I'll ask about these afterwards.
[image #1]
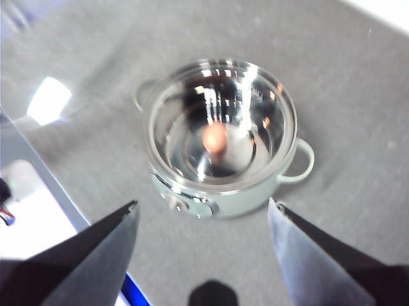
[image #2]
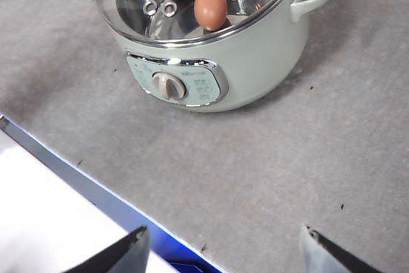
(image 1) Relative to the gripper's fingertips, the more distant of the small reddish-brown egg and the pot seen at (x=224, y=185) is the small reddish-brown egg.
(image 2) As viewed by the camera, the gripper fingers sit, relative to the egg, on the right.
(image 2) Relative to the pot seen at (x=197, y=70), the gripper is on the right.
